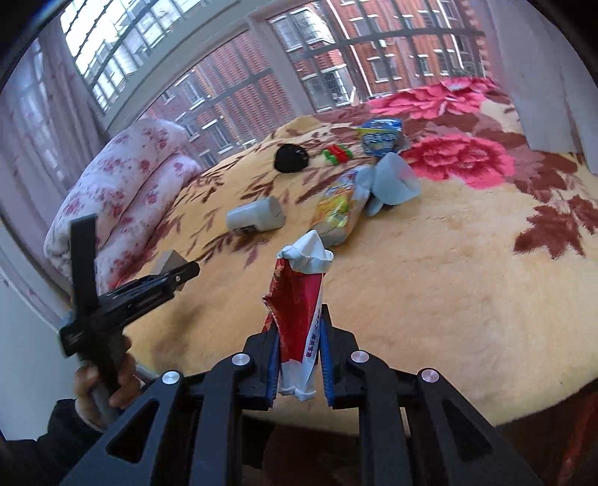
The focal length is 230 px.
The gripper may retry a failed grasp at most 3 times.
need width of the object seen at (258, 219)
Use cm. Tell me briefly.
The object seen at (258, 219) has a width of 4 cm.
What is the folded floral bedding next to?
It is next to the window, on the left side of the bed.
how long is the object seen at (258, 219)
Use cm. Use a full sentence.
The longest side of the object seen at (258, 219) is approximately 9 cm.
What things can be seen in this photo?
There is a bed with a floral blanket, folded bedding, curtains, barred windows, several wrappers, a pale cup-like item, a round black item and two black grippers, one held by a hand.
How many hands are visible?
One hand is visible, at the lower left.
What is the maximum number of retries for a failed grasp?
3 times
